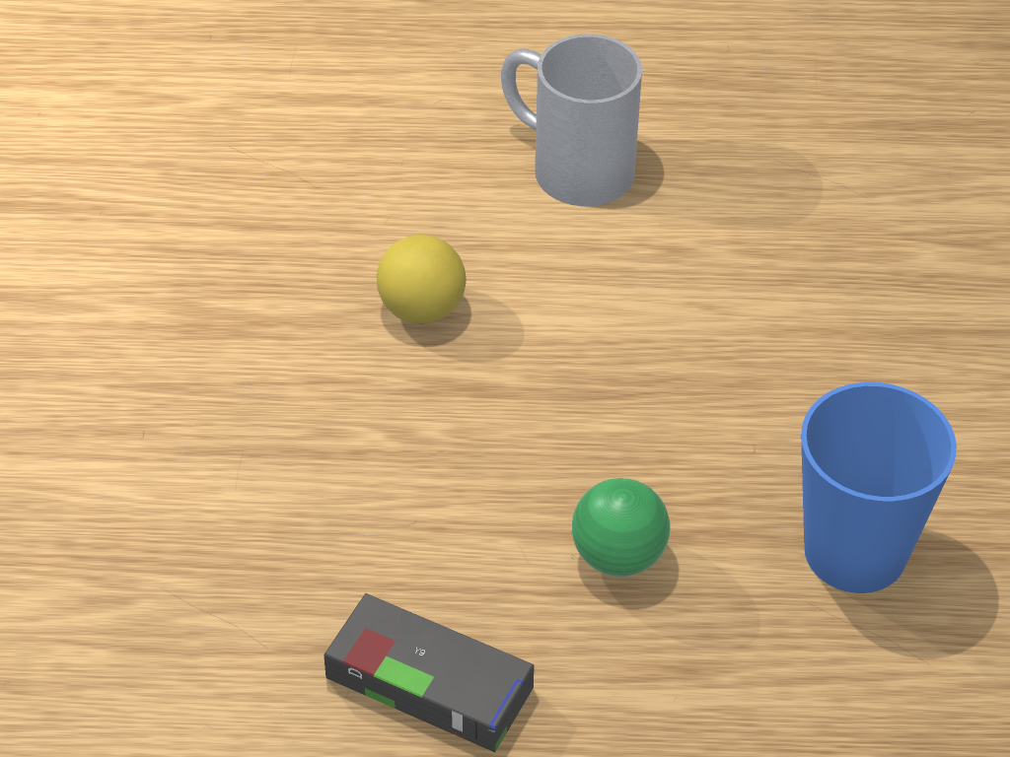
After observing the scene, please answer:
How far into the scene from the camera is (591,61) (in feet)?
4.899

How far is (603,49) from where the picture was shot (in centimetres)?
148.3

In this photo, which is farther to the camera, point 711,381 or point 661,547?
point 711,381

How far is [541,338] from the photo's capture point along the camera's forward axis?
56.08 inches

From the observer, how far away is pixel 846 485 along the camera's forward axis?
1314 millimetres

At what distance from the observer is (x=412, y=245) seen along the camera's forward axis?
1.399 m

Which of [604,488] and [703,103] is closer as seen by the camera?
[604,488]

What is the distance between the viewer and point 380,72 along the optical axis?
5.223 ft

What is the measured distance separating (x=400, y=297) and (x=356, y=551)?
175mm

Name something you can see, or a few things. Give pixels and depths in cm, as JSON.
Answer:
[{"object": "cup", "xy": [872, 460], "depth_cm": 130.1}]

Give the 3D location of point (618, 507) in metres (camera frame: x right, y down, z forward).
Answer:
(0.064, 0.073, 1.264)

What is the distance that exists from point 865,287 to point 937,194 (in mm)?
105

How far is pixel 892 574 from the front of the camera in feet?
4.217

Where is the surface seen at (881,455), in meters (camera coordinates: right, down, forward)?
(0.218, 0.045, 1.296)

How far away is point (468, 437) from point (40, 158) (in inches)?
15.13

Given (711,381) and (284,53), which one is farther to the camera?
(284,53)

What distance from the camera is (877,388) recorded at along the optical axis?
1.265 m

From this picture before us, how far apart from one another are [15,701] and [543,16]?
26.16 inches
